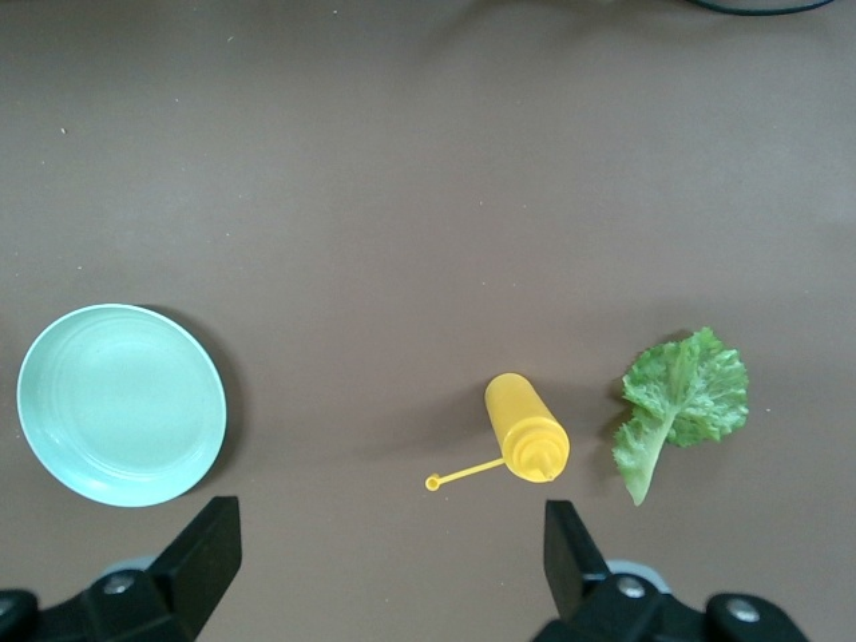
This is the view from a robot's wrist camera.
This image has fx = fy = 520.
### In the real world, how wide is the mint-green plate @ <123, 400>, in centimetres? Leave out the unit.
19.8

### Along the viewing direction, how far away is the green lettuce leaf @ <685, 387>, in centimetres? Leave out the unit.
48.3

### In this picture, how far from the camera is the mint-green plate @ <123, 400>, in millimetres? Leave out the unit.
506

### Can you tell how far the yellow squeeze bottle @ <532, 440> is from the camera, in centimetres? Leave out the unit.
36.2

